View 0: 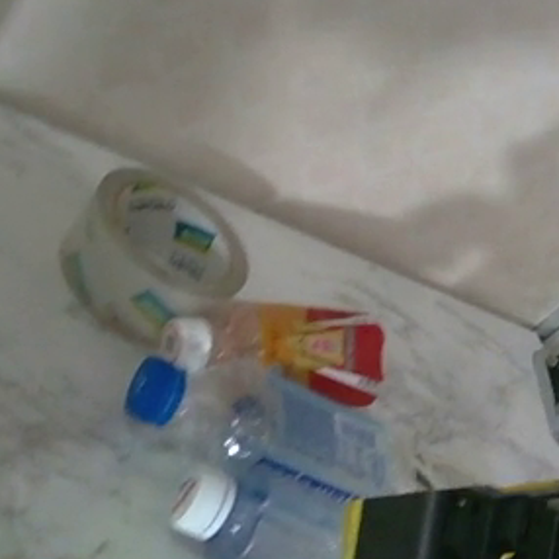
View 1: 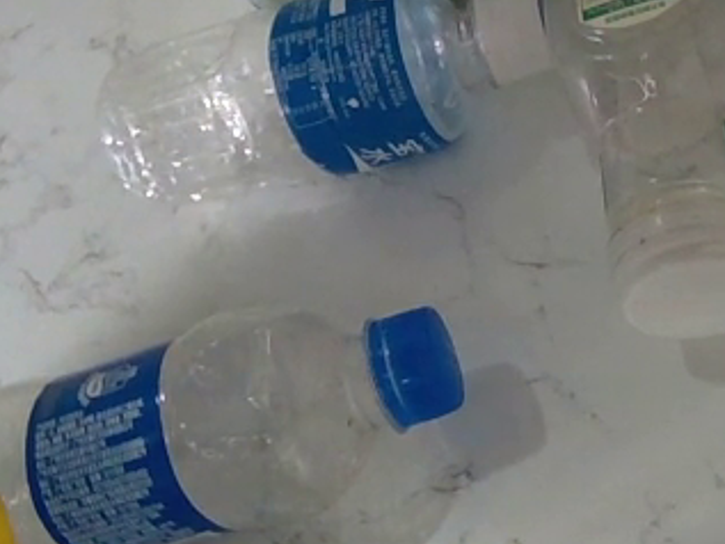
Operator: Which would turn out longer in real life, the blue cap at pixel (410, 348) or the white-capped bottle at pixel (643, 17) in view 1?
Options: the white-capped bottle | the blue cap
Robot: the white-capped bottle
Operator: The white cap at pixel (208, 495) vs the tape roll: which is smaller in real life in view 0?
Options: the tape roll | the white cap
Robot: the white cap
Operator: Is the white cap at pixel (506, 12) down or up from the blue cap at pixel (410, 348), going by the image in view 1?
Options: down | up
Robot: up
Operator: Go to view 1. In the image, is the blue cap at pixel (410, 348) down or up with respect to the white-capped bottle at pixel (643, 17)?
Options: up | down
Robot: down
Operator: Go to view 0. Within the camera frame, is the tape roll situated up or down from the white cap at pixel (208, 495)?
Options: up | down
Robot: up
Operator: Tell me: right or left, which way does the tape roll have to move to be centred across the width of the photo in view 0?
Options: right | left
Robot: right
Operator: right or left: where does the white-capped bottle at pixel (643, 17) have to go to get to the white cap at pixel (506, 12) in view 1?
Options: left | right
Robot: left
